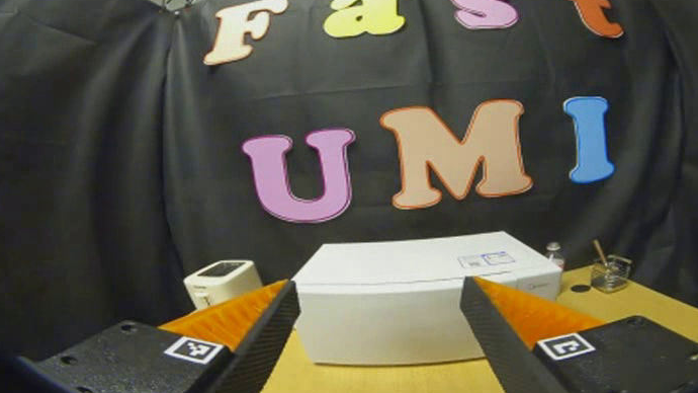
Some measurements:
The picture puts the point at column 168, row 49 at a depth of 76.6 cm.
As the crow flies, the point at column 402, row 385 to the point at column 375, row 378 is 4.2 cm.
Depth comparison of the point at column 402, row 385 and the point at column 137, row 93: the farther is the point at column 137, row 93.
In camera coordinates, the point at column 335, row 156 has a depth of 71.2 cm.
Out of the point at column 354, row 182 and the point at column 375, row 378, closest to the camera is the point at column 375, row 378.
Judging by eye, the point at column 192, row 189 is 77.4 cm from the camera.
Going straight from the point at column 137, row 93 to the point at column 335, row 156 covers 60.7 cm.
